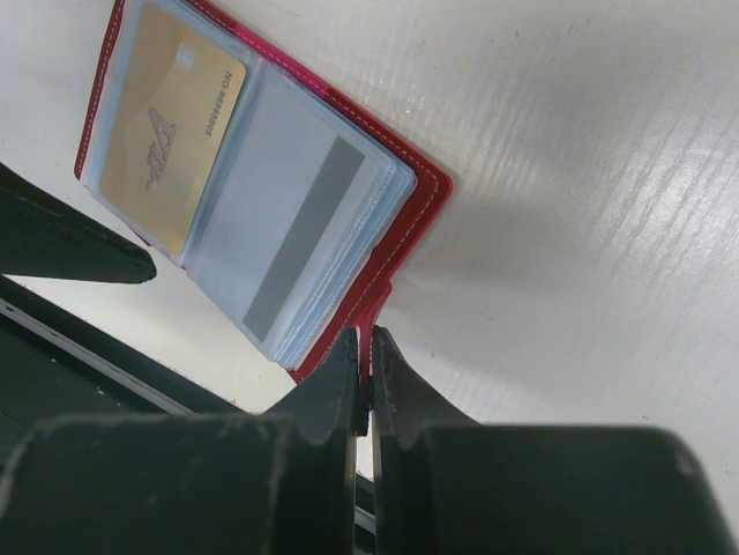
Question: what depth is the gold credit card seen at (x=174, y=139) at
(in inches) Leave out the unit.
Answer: 7.2

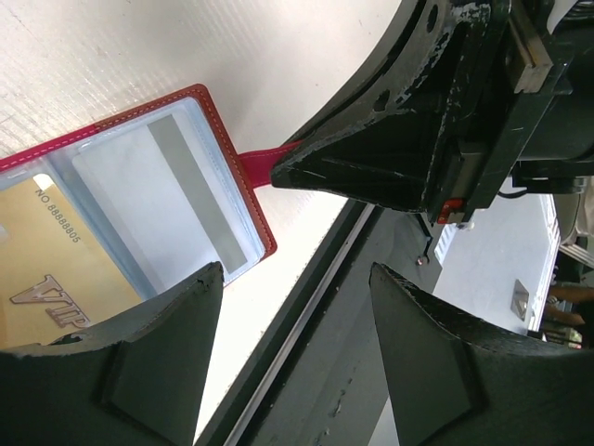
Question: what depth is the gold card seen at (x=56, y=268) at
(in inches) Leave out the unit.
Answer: 5.8

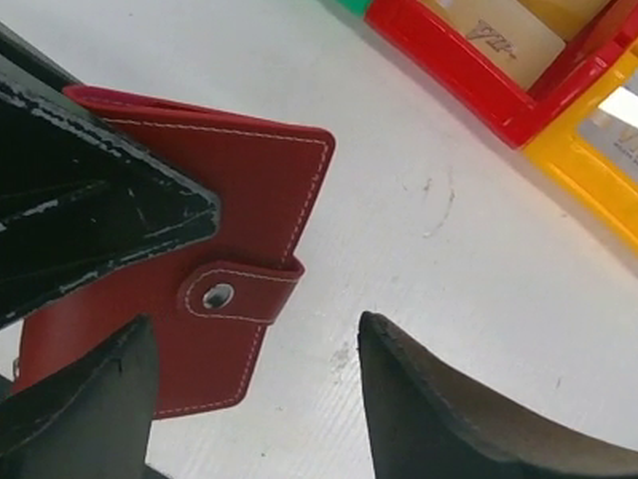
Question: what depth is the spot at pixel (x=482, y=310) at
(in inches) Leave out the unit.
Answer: 15.3

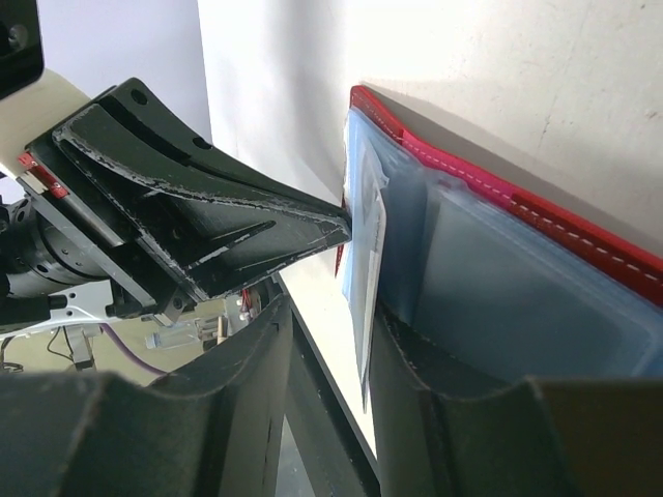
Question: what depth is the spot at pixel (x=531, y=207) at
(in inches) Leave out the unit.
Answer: 3.6

